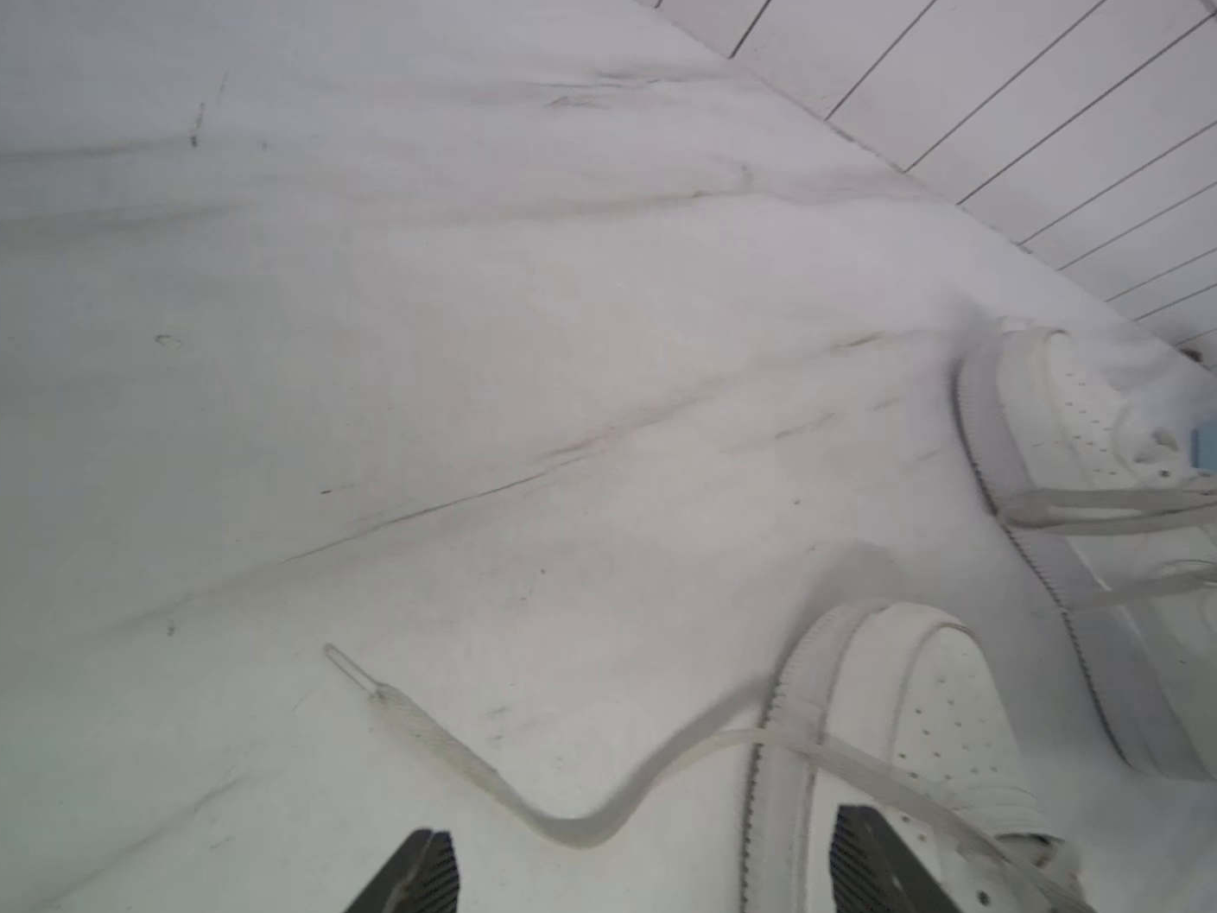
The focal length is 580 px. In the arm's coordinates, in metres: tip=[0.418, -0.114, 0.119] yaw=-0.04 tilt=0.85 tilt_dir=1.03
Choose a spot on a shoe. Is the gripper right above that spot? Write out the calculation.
Shoe: at (1200, 593)
Spot straight below the gripper: (454, 768)
Error right in the image ≈ 0.340 m
Error up in the image ≈ 0.062 m
Image right, in the arm's axes = (cos(yaw), sin(yaw)) = (cos(-0.04), sin(-0.04)) = (0.999, -0.040)
Image up, in the arm's axes = (-sin(yaw), cos(yaw)) = (0.040, 0.999)
Move = error right * image right + error up * image up = 0.340 * (0.999, -0.040) + 0.062 * (0.040, 0.999) = (0.342, 0.048) m
New position = tip + move = (0.418, -0.114) + (0.342, 0.048) = (0.760, -0.066) m
Length of the move = sqrt(0.342^2 + 0.048^2) = 0.345 m
Lined up (within 0.02 m)? 0.345 >= 0.02, so no
